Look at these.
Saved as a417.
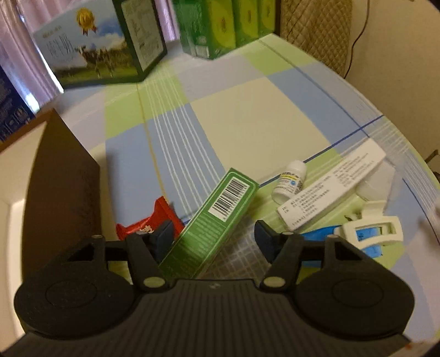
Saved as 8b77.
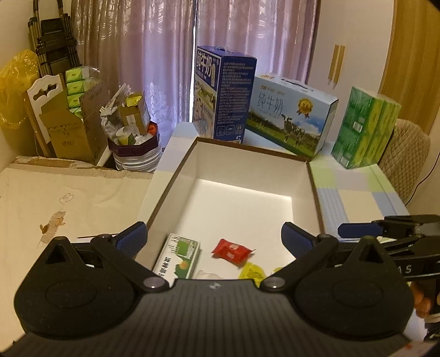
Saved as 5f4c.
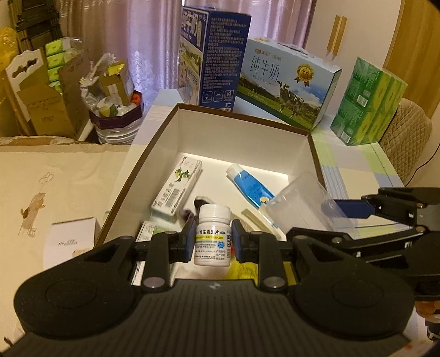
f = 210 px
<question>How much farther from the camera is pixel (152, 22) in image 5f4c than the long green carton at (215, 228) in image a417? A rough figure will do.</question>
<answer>0.91 m</answer>
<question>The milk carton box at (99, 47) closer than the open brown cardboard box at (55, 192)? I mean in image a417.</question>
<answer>no</answer>
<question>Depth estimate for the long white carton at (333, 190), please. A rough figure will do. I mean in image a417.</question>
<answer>about 0.16 m</answer>
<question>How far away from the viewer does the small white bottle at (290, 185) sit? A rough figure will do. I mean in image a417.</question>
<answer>about 0.19 m</answer>
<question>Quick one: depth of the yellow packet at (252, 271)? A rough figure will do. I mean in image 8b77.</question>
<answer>about 0.32 m</answer>
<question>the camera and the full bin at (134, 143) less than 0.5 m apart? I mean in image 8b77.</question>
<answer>no</answer>
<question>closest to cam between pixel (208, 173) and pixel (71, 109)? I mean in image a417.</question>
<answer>pixel (208, 173)</answer>
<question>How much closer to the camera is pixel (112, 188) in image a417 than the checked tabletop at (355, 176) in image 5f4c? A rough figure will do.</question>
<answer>0.21 m</answer>
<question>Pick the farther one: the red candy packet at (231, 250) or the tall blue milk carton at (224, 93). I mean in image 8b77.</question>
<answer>the tall blue milk carton</answer>
